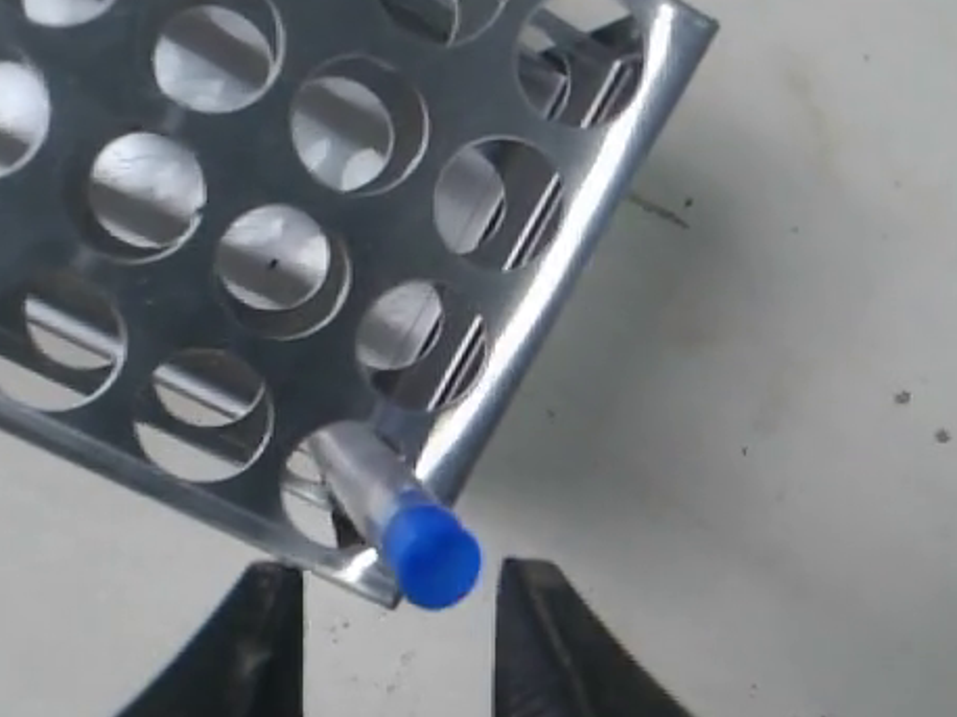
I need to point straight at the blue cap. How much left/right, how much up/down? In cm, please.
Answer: right: 0.4 centimetres and up: 0.0 centimetres
